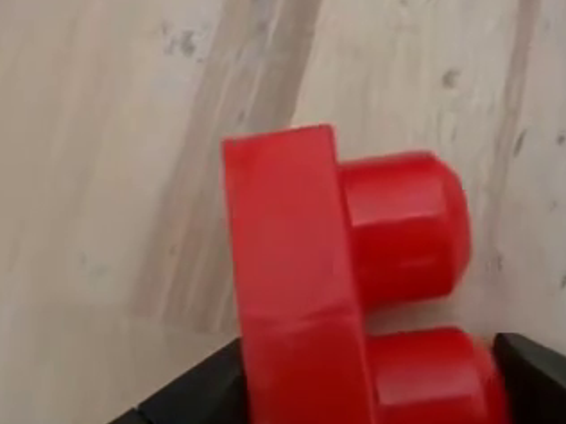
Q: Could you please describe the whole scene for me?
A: A bright red toy brick with rounded studs is seen close up, with dark gripper fingers at the bottom edge of the picture. Behind it is a pale, wood-look surface with darker streaks and spots.
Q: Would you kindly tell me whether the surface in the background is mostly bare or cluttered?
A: The visible surface is mostly bare.
Q: Tell me how far into the scene the red brick at (346, 335) sits, measured from the camera. Reply in plain English.
A: The red brick at (346, 335) sits about 8.3 cm away.
Q: Calculate the distance from the red brick at (346, 335) to pixel (525, 412). Reply in plain English.
A: My estimate is 3.2 cm.
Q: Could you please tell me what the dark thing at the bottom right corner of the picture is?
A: Part of a gripper finger
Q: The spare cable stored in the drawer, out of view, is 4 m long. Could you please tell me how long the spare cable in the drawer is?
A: 4 m
